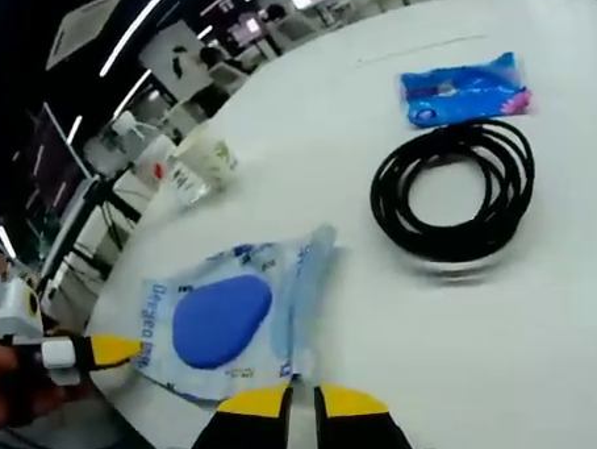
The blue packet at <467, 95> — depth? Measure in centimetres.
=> 21.0 centimetres
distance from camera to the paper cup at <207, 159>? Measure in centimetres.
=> 33.1 centimetres
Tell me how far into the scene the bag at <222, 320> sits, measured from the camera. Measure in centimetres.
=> 18.8 centimetres
